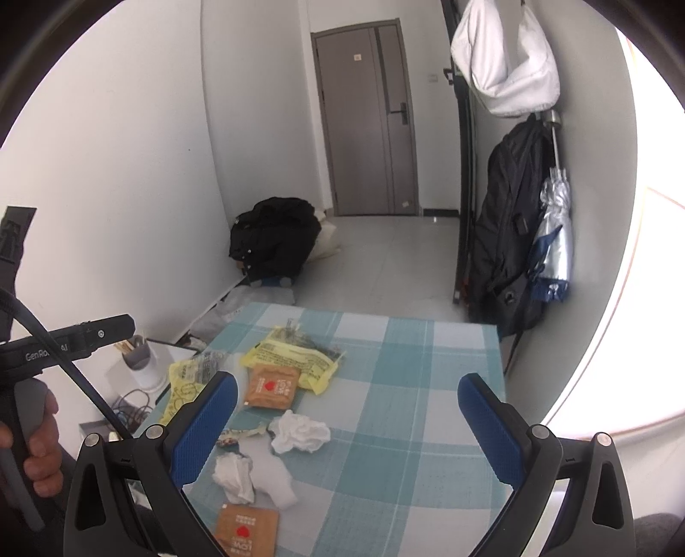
Q1. Distance of the spot at (523, 235) from the lens, in centimetres?
A1. About 37.8 centimeters.

Q2. What's the z-distance of the spot at (138, 238) from the camera, in centimetres?
A2. Looks like 76.5 centimeters.

Q3. How much distance separates the camera from the spot at (214, 293), in centimetres?
A3. Maybe 120.7 centimeters.

Q4. Judging from the image, how far is the spot at (450, 498) from the spot at (214, 293), in centimetres?
A4. I get 130.5 centimeters.

